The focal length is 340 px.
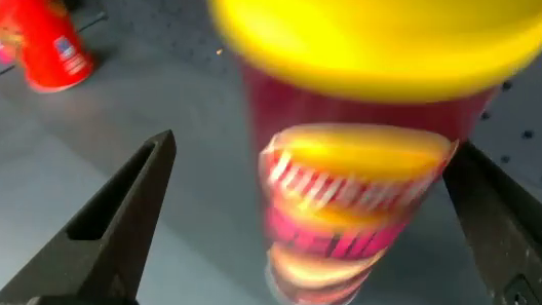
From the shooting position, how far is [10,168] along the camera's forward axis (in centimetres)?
29.4

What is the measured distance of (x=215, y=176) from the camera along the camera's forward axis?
0.288 m

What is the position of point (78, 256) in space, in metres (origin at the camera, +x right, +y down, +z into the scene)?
(-0.041, 0.022, 0.072)

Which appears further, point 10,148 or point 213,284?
point 10,148

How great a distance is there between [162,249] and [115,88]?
195mm

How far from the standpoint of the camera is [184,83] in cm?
36.2

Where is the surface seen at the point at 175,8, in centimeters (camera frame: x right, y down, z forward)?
(-9.9, -14.9, 35.2)

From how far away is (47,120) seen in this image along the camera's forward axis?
1.079 ft

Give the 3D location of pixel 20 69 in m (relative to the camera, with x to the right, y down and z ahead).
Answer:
(-0.277, -0.092, 0.376)

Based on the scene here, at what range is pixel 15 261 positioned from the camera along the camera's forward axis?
24.3 centimetres

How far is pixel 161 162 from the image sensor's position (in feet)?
0.365

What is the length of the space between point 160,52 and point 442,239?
34.8 centimetres

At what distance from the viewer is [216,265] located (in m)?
0.240

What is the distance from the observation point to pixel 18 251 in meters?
0.248

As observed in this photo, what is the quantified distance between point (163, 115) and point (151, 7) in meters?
0.136

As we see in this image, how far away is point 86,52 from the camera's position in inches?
14.20

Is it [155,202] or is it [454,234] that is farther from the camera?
[454,234]

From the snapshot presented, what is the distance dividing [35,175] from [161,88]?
5.48 inches

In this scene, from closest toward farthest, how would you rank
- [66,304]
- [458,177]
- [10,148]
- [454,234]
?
1. [66,304]
2. [458,177]
3. [454,234]
4. [10,148]

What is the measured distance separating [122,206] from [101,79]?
32.9 centimetres

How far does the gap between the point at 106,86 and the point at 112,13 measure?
0.416 ft

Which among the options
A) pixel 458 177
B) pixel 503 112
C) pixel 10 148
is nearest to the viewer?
pixel 458 177

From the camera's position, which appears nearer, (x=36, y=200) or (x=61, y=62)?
(x=36, y=200)
